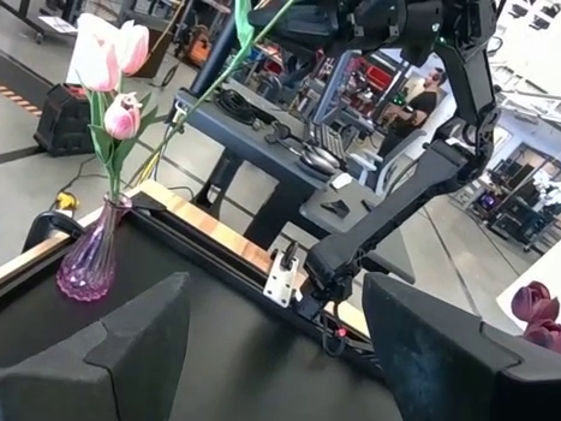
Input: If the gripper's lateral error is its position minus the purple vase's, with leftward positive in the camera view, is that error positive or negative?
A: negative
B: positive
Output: A
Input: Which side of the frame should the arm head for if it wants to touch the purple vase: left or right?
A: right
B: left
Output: B
